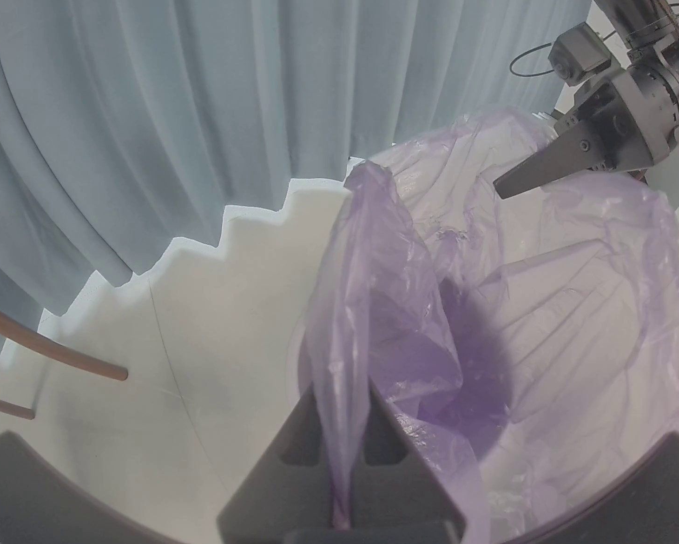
> how far past the spot at pixel x=232, y=398 is the spot at pixel x=257, y=216, depth-wise
I need it in millimetres.
234 millimeters
> what is distance between the spot at pixel x=234, y=85 and the spot at pixel x=257, y=216
I need it in millimetres.
337 millimeters
> What's the depth of the spot at pixel x=521, y=103 in this frame? I need it in millimetres.
966 millimeters
> what depth is the spot at pixel x=524, y=65 at
I need it in millimetres.
724 millimeters
> If I'm looking through this camera, how far away is the spot at pixel x=264, y=345? I need it in millimetres.
439 millimeters
> Tell me how far into the scene the spot at pixel x=273, y=92 sits, measured from the camera. I need it in millimetres.
379 millimeters
